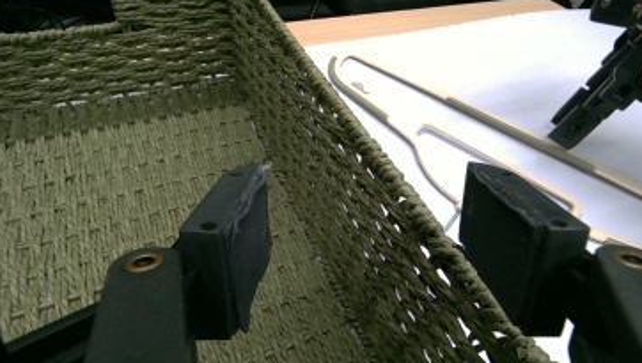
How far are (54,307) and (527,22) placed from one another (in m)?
0.650

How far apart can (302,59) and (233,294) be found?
0.505 ft

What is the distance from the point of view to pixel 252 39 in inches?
11.17

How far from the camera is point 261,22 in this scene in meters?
0.257

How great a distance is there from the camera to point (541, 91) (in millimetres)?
432

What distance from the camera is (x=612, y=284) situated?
0.061m

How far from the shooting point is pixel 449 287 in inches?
5.11

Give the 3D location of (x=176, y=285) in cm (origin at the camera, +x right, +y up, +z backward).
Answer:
(-2.4, -1.8, -6.6)

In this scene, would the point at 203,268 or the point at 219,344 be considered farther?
the point at 219,344

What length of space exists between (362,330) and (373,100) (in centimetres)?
23.9

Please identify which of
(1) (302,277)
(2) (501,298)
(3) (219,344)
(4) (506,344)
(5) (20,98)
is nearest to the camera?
(2) (501,298)

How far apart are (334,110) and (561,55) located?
464 millimetres

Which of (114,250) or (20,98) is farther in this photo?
(20,98)

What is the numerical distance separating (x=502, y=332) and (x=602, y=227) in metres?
0.255

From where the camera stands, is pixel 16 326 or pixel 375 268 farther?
pixel 16 326

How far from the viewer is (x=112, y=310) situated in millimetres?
61

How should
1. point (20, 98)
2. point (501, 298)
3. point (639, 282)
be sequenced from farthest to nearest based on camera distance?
point (20, 98)
point (501, 298)
point (639, 282)

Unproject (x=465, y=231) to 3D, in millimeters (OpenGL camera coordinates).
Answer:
(40, -14, -104)

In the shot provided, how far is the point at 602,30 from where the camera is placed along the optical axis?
0.568 meters

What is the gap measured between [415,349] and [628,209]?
27.4cm

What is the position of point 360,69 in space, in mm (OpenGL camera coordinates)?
(44, 123, -425)

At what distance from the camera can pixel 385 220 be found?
161mm

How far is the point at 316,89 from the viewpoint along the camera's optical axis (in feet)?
0.639
